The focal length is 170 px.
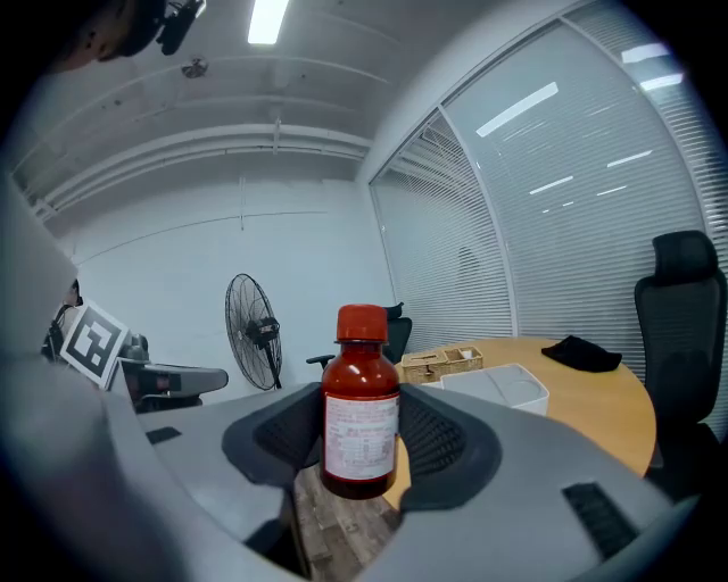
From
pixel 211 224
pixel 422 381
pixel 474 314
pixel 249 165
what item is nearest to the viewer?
pixel 422 381

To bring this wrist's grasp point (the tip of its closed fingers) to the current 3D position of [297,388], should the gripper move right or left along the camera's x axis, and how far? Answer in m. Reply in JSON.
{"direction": "left", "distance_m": 0.033}

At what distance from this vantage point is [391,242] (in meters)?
1.640

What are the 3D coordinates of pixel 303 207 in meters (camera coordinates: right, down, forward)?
(-0.641, -0.930, 1.636)

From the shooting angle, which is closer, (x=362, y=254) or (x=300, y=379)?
(x=300, y=379)

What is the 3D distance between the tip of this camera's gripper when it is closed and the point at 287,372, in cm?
163.6

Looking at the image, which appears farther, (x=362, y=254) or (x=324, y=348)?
(x=362, y=254)

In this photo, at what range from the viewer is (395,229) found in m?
1.554

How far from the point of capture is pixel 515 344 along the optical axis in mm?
670

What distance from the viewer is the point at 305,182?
167.1cm

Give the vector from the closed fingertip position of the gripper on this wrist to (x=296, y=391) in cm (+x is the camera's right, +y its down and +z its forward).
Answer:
(-3.1, 0.1, -2.1)

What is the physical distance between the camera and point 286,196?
1.570 meters

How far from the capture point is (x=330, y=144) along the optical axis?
56.23 inches

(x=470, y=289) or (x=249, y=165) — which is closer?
(x=470, y=289)

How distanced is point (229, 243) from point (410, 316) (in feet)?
5.981

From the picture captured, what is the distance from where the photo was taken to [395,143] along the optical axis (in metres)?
1.243

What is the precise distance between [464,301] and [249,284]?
1708 mm

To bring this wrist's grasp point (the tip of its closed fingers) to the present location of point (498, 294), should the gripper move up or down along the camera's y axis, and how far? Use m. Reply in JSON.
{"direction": "up", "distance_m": 0.058}

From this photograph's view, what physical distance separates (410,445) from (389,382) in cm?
4.6

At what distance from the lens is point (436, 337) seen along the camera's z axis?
1336 millimetres

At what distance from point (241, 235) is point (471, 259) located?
1.890 meters

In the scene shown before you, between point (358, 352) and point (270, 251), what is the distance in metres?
1.685

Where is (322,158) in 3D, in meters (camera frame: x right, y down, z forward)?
(-0.523, -1.720, 1.789)

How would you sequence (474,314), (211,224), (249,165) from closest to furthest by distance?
(474,314)
(211,224)
(249,165)

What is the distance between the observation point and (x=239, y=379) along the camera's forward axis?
1245mm

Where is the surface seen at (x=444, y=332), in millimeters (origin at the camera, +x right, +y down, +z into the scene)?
(621, 285, 1255)

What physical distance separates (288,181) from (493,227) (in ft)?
6.395
